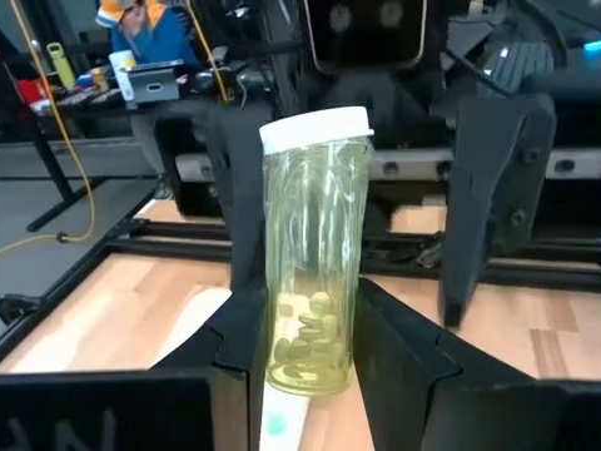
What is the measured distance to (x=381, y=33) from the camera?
16.1cm

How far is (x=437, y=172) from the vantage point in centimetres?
16.7

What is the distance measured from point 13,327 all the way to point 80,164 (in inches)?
146.64

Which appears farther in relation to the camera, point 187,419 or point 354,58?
point 354,58

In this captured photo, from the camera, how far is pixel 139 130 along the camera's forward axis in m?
2.718

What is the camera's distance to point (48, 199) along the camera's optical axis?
3.164m

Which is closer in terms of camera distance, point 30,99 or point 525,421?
point 525,421

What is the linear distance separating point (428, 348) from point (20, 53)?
294.4cm

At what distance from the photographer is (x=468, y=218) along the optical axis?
12.3cm

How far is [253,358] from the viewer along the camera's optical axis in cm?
6.5

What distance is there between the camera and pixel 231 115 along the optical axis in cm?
16.8

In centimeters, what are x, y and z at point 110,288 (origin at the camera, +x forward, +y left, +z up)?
(61.1, 29.5, -9.8)

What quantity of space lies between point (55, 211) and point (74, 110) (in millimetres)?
1229

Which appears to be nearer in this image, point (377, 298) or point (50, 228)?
point (377, 298)

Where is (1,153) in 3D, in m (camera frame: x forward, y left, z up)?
(4.508, 3.485, 0.841)

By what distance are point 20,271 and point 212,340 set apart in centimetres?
280.7

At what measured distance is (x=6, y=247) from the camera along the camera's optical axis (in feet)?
8.475

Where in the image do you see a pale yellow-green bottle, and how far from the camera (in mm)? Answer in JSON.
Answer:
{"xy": [312, 251], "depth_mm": 96}
